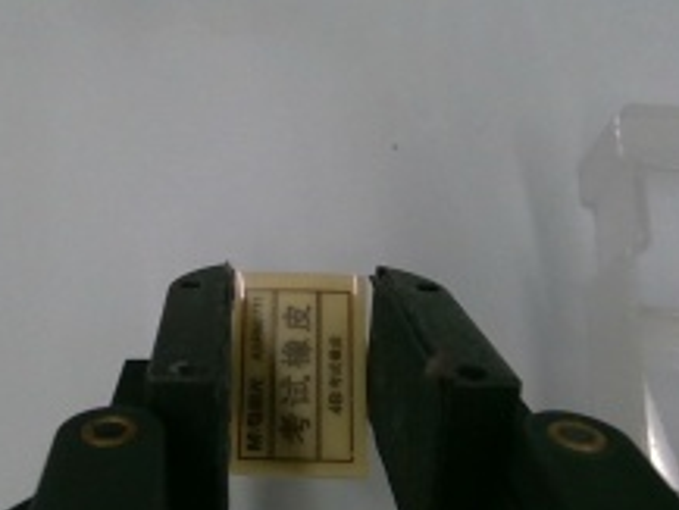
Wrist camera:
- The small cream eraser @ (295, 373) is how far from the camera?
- 0.096 m
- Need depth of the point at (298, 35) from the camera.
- 0.170 m
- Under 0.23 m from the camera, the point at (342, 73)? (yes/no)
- Yes
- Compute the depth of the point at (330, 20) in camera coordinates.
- 0.172 m
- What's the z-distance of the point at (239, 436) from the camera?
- 0.094 m
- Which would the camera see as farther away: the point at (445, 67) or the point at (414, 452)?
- The point at (445, 67)
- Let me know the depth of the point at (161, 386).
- 0.070 m
